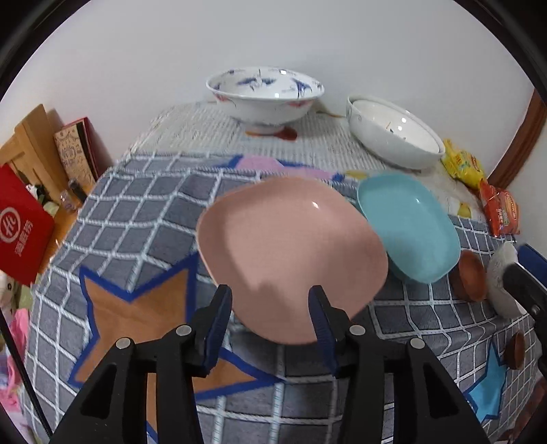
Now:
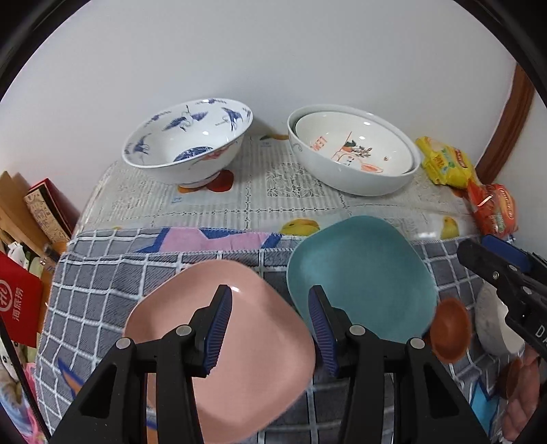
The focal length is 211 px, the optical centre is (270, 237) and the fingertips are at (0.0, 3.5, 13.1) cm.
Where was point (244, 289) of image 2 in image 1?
[323, 204]
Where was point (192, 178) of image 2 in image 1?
[273, 119]
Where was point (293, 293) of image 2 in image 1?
[363, 210]
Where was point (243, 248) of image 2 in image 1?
[316, 177]
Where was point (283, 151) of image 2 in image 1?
[335, 125]
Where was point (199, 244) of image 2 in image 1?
[275, 167]
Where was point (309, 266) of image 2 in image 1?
[367, 201]
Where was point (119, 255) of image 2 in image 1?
[187, 168]
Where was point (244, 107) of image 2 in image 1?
[314, 80]
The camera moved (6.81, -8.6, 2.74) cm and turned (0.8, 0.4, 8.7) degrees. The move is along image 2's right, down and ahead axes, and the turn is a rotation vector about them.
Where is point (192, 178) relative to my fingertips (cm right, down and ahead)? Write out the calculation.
Match in image 1: (273, 119)
Lens distortion: large, but it has little effect on this depth
With the camera's turn undone = (273, 119) rotated by (-0.8, -0.4, -8.7) degrees = (254, 124)
Parallax in x = 254 - 192 = 62 px
Pixels from centre = 254 - 270 = -16 px
Depth = (focal length * move right - pixels from centre * move ahead) / parallax = (211 * 6.81 - (-16) * 2.74) / 62 = (1436.91 - (-43.84)) / 62 = 1480.75 / 62 = 23.9 cm
Right of the camera ~ -9.5 cm
Down from the camera ~ -7.3 cm
From the fingertips = (right, down, depth) - fingertips = (-9.5, -7.3, 23.9) - (0.0, 3.5, 13.1) = (-9.5, -10.8, 10.8) cm
Between the fingers? no
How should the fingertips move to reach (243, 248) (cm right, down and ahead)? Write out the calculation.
Match in image 1: (316, 177)
Lens distortion: small
With the camera's turn undone = (316, 177) rotated by (-0.8, -0.4, -8.7) degrees = (305, 174)
Parallax in y = 174 - 248 = -74 px
Pixels from centre = 174 - 237 = -63 px
Depth = (focal length * move down - pixels from centre * move ahead) / parallax = (211 * (-8.6) - (-63) * 2.74) / (-74) = (-1814.6 - (-172.62)) / (-74) = -1641.98 / (-74) = 22.2 cm
Right of the camera = (x - centre x) * depth / focal length = (243 - 270) * 22.2 / 211 = -2.8 cm
Down from the camera = (y - centre y) * depth / focal length = (248 - 237) * 22.2 / 211 = 1.2 cm
From the fingertips = (right, down, depth) - fingertips = (-2.8, 1.2, 22.2) - (0.0, 3.5, 13.1) = (-2.8, -2.3, 9.1) cm
Between the fingers? no
